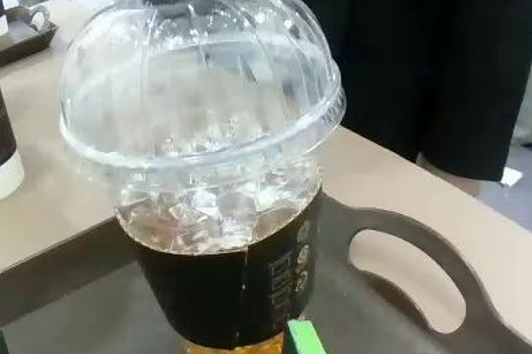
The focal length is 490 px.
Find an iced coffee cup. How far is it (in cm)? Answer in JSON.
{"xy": [204, 93], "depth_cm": 12.4}
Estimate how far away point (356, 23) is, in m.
0.410
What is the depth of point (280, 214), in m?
0.147
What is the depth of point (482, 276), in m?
0.251
